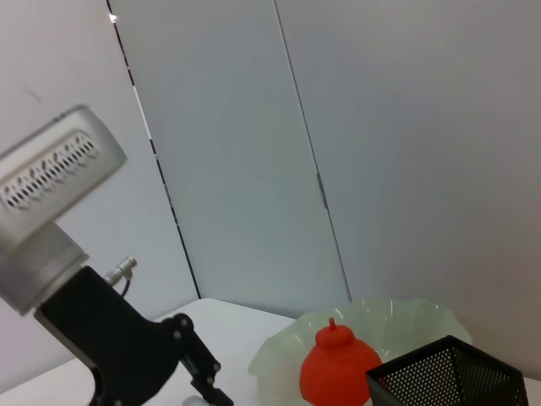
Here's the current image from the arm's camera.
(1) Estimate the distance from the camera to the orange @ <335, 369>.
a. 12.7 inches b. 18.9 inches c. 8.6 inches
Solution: b. 18.9 inches
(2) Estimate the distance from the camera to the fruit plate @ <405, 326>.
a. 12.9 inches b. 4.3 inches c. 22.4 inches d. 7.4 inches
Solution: c. 22.4 inches
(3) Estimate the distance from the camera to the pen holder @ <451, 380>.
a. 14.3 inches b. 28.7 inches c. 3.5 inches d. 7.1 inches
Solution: a. 14.3 inches
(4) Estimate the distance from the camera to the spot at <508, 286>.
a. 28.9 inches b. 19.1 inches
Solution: b. 19.1 inches
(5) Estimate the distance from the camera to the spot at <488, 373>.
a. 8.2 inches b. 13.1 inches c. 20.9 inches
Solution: b. 13.1 inches
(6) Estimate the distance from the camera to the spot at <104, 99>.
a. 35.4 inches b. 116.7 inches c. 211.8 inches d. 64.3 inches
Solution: a. 35.4 inches
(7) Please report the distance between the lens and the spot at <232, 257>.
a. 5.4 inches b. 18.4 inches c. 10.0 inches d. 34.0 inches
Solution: d. 34.0 inches
